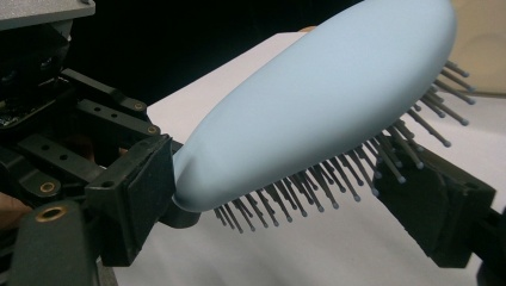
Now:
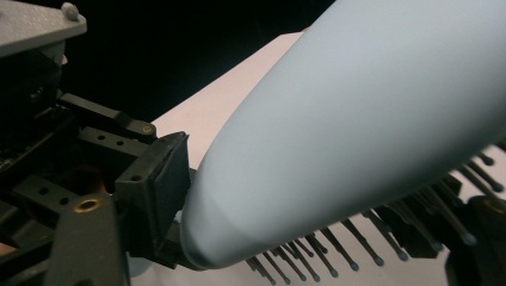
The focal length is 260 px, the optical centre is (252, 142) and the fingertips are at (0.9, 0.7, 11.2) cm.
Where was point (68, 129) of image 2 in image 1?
[68, 99]
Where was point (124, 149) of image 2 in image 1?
[117, 121]
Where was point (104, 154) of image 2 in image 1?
[98, 124]
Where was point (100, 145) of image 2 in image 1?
[96, 116]
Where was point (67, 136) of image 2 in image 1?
[67, 105]
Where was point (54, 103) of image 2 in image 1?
[57, 75]
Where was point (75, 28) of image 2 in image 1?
[86, 9]
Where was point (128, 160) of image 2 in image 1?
[119, 133]
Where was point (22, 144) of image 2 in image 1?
[27, 106]
